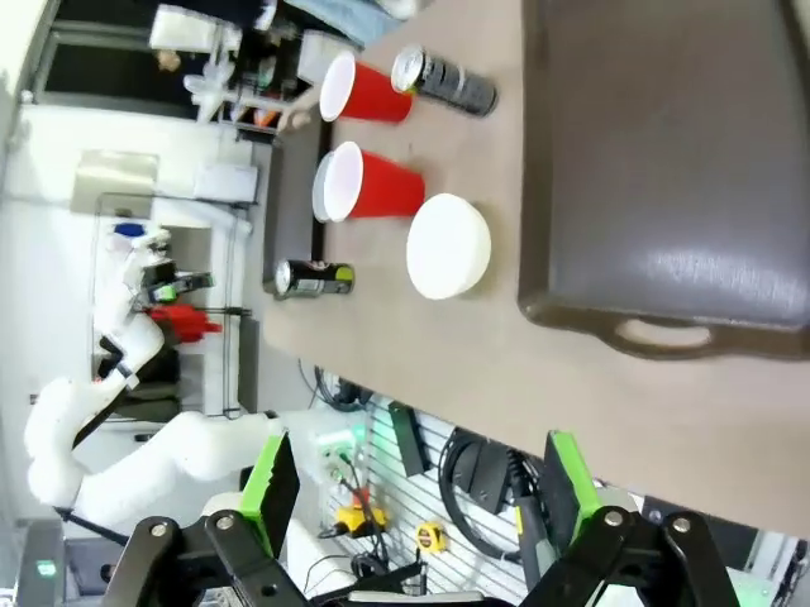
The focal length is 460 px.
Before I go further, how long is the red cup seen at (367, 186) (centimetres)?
12.8 cm.

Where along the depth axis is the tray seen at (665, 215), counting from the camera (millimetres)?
328 mm.

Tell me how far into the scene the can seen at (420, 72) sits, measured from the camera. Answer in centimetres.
41.6 cm.

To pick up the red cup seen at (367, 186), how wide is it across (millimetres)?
77 mm.

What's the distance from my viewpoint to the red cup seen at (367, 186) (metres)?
0.521 m.

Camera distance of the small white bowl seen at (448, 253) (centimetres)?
47.8 cm.

